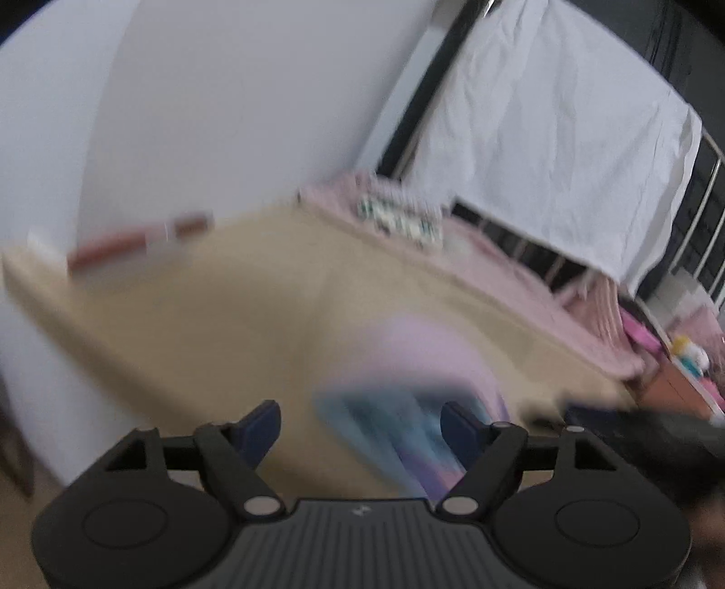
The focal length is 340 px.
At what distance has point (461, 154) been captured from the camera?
0.715m

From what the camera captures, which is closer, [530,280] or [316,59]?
[316,59]

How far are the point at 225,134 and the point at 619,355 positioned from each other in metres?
0.940

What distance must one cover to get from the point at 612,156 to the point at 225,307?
97.6cm

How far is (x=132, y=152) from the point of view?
185mm

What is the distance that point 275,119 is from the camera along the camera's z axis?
0.363 metres

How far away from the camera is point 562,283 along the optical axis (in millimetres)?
873

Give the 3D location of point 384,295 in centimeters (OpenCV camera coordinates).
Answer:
(2.9, -4.1, 41.9)

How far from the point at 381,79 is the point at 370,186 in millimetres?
352

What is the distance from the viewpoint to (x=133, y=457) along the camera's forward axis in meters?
0.075

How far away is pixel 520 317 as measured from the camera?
60.8 centimetres

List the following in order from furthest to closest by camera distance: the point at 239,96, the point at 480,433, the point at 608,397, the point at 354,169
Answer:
the point at 354,169
the point at 608,397
the point at 239,96
the point at 480,433

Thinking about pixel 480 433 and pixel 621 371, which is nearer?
pixel 480 433

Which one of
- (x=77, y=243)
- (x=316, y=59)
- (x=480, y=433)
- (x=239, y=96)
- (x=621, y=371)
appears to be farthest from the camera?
(x=621, y=371)

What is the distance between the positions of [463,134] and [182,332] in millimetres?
769

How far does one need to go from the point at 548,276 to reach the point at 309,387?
36.10 inches

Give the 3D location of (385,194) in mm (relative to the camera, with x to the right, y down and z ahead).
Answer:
(46, -247, 587)

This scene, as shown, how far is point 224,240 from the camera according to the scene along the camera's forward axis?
36.0 cm

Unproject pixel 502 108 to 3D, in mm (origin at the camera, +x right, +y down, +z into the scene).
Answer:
(348, -541, 643)

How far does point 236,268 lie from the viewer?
0.319m

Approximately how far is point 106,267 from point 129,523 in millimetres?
251

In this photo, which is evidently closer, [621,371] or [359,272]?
[359,272]

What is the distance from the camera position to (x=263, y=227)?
1.449 feet
